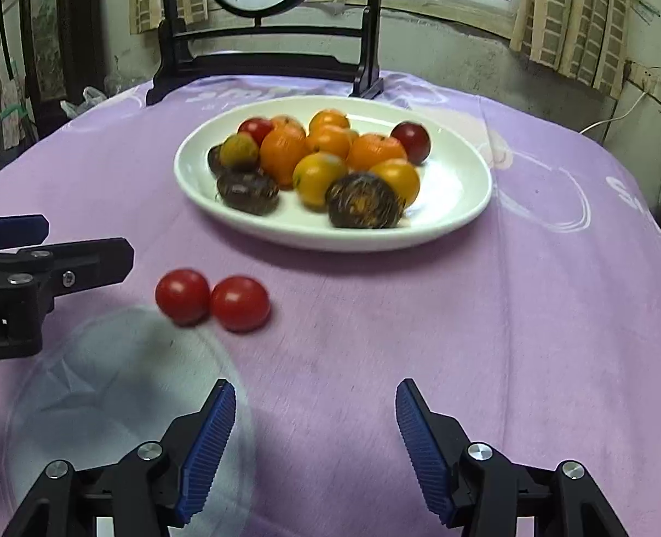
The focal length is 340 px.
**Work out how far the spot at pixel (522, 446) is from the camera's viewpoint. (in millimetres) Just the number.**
129

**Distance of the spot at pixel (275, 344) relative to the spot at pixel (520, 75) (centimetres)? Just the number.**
106.8

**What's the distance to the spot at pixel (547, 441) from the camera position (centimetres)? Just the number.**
12.8

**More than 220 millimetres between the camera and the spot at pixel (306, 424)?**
no

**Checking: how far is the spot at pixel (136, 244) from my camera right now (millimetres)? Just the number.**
213

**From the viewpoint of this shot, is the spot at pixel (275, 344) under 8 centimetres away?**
no

